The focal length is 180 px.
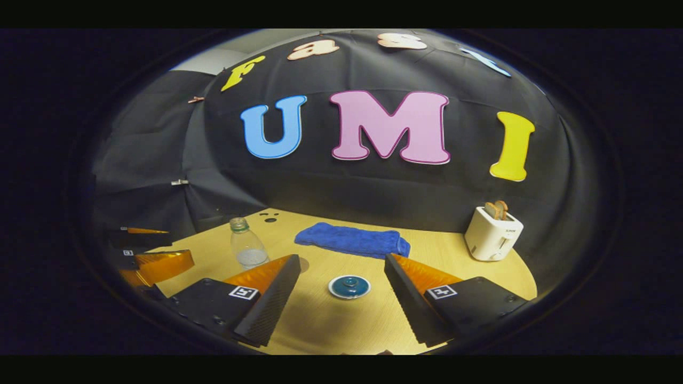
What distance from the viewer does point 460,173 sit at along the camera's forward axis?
44.3 centimetres

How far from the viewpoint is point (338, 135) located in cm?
52.4

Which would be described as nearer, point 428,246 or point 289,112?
point 428,246

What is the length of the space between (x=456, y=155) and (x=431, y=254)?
1.159 ft

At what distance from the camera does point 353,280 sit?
1.060 ft

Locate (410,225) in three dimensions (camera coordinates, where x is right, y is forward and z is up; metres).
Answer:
(0.252, 0.585, -0.123)

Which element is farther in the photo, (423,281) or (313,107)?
(313,107)

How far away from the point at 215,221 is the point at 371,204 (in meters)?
0.778

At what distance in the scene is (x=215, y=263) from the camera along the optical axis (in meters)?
0.386

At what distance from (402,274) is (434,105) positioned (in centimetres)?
52.3

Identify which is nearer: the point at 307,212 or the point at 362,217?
the point at 362,217

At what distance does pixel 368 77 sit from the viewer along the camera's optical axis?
41.7 centimetres

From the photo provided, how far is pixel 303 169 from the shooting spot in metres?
0.616

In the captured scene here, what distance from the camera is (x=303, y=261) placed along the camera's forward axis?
1.418 feet

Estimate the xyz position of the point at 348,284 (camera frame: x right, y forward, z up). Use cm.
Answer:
(1.3, 31.0, -20.5)

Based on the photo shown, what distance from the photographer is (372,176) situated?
0.547 meters

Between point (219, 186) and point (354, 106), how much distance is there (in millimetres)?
762

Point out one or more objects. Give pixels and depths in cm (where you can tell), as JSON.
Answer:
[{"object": "white toaster", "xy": [493, 235]}, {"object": "folded blue towel", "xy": [351, 240], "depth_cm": 50.4}, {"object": "teal teacup lid", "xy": [349, 287], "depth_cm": 30.2}]
